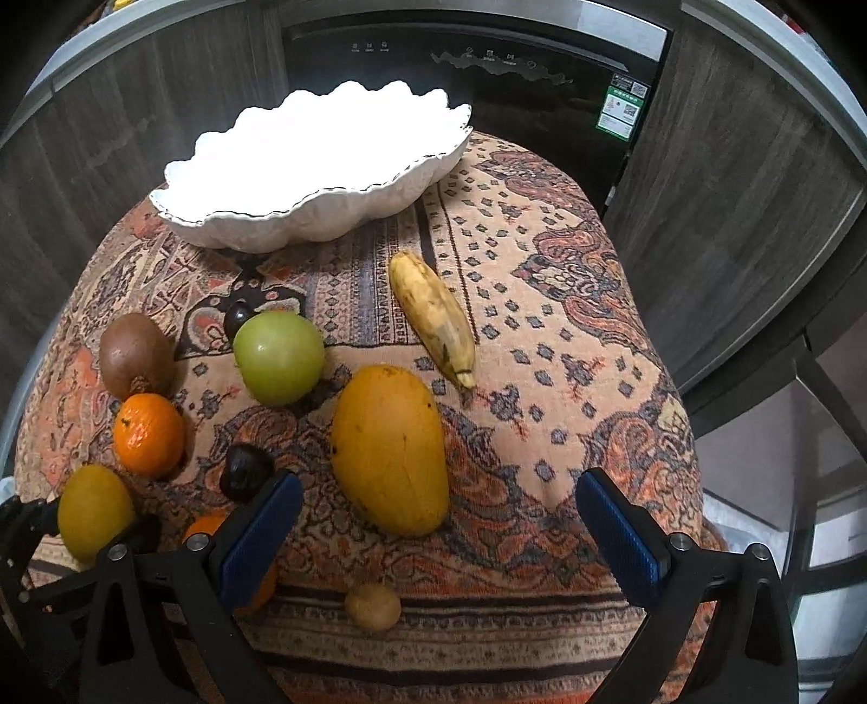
If the green apple at 278,358 were nudged slightly to the left from the camera's view, would the green apple at 278,358 and the banana at 434,318 end up further apart or closer together? Further apart
If things can only be pushed leftward in the camera's view, which of the banana at 434,318 or the green apple at 278,358 should be pushed to widen the gap between them? The green apple
In a per-half count of items, which half's total, right or left, does the white bowl at 260,230 add to? Left
To find the white bowl at 260,230 in a copy of this photo rotated 180 degrees, should you look on the right or left? Right
Trimming the image from the bottom edge upward, which of the mango at 392,448 or the banana at 434,318 stays visible longer? The banana
